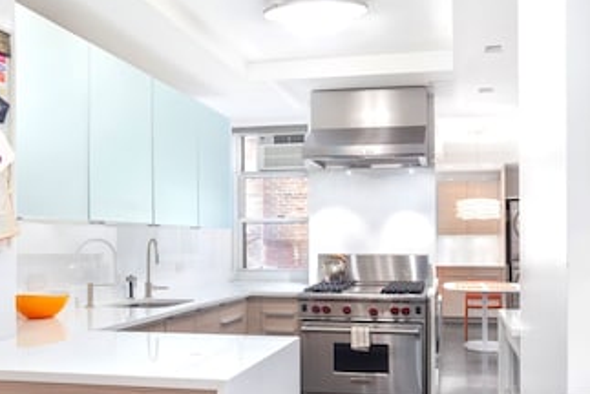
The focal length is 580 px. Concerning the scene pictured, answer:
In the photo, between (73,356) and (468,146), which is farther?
(468,146)

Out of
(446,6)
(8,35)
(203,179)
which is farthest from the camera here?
(203,179)

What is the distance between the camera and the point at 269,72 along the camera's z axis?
14.5ft

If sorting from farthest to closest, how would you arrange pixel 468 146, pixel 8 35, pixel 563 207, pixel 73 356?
1. pixel 468 146
2. pixel 8 35
3. pixel 73 356
4. pixel 563 207

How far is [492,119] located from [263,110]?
2.22m

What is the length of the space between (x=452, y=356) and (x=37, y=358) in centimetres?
511

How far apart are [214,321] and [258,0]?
6.66 ft

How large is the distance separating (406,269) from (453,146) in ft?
9.98

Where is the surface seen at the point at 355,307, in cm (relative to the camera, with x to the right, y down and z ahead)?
(46, 82, 421)

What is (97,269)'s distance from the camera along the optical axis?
3813 mm

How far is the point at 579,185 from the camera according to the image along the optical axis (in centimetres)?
138

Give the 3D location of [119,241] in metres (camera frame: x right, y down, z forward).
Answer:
(-1.18, 0.32, 4.08)

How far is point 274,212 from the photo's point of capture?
5846 millimetres

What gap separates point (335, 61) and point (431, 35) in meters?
0.79

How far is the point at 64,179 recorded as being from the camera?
2707mm

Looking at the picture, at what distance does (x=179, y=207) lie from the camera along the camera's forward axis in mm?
3887

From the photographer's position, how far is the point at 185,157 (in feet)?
13.0

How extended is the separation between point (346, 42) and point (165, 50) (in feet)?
3.86

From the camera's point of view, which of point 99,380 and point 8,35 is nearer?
point 99,380

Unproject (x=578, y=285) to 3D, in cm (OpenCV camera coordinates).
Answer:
(70, 22, 134)

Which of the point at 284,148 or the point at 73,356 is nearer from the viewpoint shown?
the point at 73,356

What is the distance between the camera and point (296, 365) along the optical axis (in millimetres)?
2119

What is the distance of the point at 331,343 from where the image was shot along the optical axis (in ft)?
13.9
